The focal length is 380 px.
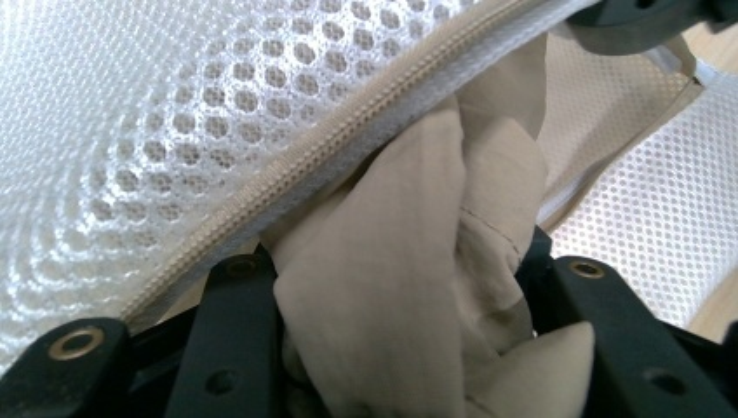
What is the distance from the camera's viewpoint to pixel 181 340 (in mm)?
71

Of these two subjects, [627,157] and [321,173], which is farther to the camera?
[627,157]

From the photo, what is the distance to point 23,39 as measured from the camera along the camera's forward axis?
0.168m

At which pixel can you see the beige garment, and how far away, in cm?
[418,262], 6.0 cm

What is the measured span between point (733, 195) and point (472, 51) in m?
0.203

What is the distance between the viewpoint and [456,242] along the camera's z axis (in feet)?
0.218

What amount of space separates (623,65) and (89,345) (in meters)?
0.266

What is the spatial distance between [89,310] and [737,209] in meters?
0.270

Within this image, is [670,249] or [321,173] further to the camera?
[670,249]

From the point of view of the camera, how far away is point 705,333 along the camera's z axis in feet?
0.585

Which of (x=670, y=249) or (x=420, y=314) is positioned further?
(x=670, y=249)

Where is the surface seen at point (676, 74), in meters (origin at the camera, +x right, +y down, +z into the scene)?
(0.169, -0.074, 0.206)

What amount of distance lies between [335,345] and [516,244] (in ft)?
0.120

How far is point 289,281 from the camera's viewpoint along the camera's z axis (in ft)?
0.219

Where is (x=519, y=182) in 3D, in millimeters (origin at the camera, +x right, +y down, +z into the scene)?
(29, -5, 73)

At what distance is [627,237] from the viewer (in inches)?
7.22

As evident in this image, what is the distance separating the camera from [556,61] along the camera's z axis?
215 millimetres

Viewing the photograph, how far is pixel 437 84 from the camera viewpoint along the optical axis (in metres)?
0.070
